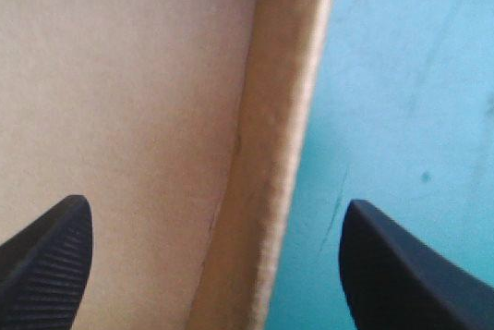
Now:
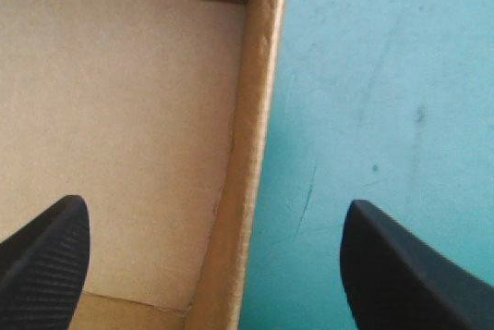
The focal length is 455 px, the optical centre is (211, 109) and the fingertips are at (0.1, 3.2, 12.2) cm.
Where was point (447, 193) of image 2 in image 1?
out of view
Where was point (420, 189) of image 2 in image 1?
[482, 207]
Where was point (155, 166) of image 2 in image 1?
[134, 167]
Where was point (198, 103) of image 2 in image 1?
[193, 80]
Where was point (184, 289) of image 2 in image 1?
[169, 329]
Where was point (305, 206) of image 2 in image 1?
[329, 225]
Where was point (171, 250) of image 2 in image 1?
[153, 279]
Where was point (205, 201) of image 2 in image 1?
[199, 215]
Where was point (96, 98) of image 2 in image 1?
[55, 71]
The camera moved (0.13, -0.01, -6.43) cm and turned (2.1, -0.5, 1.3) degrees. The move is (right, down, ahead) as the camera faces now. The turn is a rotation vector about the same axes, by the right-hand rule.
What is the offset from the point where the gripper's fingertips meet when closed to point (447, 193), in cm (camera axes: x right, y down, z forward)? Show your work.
Same point in image 1: out of view, so can't triangulate
Depth by eye ~ 24.9 cm
Right of the camera ~ 12.8 cm
Down from the camera ~ 4.5 cm
From the fingertips = (right, down, depth) - fingertips = (12.8, 4.5, 24.9) - (0.1, 3.2, 12.2) = (12.7, 1.3, 12.7) cm
Between the fingers? no
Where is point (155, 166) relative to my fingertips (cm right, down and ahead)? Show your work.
Same point in image 1: (134, 167)
Lens distortion: small
Corrected for the turn = (134, 167) rotated by (-2.1, 0.5, -1.3) degrees = (139, 186)
Disparity in y = 186 - 166 = 20 px
Pixels from centre = 186 - 109 = 77 px
Depth = (focal length * move down - pixels from centre * move ahead) / disparity = (455 * (-0.01) - 77 * (-6.43)) / 20 = (-4.55 - (-495.11)) / 20 = 490.56 / 20 = 24.5 cm
Right of the camera = (x - centre x) * depth / focal length = (155 - 211) * 24.5 / 455 = -3.0 cm
Down from the camera = (y - centre y) * depth / focal length = (166 - 109) * 24.5 / 455 = 3.1 cm
From the fingertips = (right, down, depth) - fingertips = (-3.0, 3.1, 24.5) - (0.1, 3.2, 12.2) = (-3.1, -0.1, 12.3) cm
Between the fingers? no
